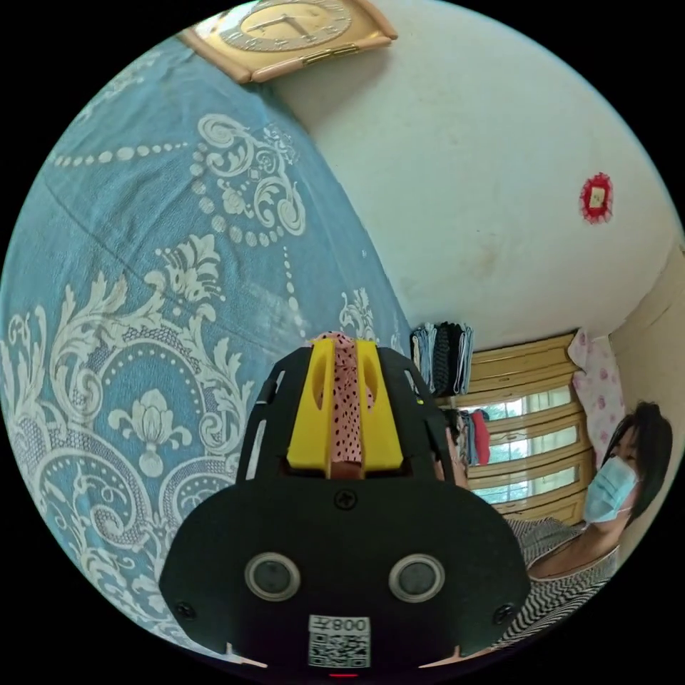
The estimated depth of the spot at pixel column 273, row 282 from the camera is 12.6 inches.
The range from the camera to the spot at pixel column 322, row 290 is 18.1 inches.
In terms of distance to the camera, between the spot at pixel column 464, row 354 and the spot at pixel column 358, row 257 the larger belongs to the spot at pixel column 464, row 354.
From the viewpoint of this photo, the spot at pixel column 404, row 244 is 38.3 inches away.
Of the spot at pixel column 436, row 330 and the spot at pixel column 512, row 352, nearest the camera position is the spot at pixel column 436, row 330.
